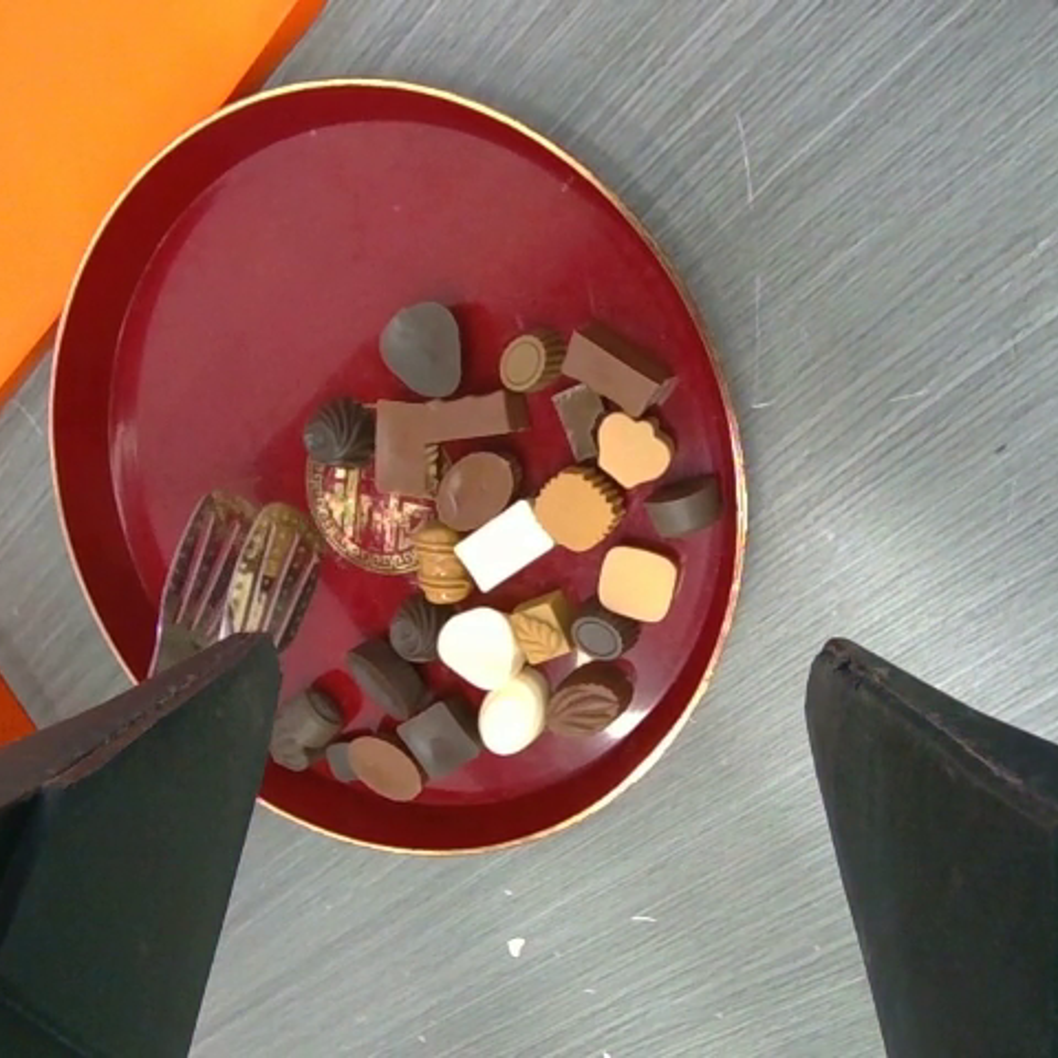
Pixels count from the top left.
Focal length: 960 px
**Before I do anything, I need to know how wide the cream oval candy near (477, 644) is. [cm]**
about 3 cm

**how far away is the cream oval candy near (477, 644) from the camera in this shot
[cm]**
about 37 cm

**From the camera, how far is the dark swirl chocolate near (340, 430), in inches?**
about 15 in

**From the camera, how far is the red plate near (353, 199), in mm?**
about 363 mm

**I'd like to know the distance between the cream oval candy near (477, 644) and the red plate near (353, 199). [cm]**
about 18 cm

